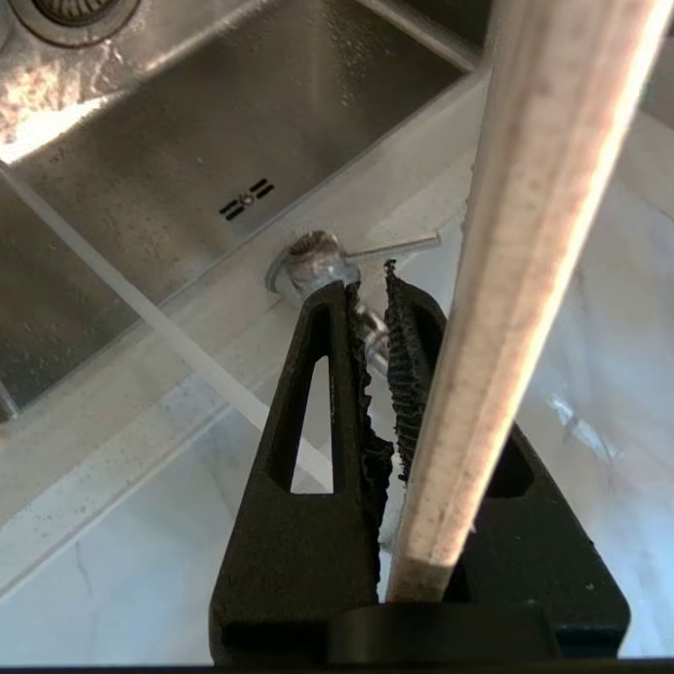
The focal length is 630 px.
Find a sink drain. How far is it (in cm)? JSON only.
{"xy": [74, 7], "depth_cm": 48.5}
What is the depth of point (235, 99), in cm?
55.7
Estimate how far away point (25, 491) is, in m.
0.489
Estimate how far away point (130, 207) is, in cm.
51.4
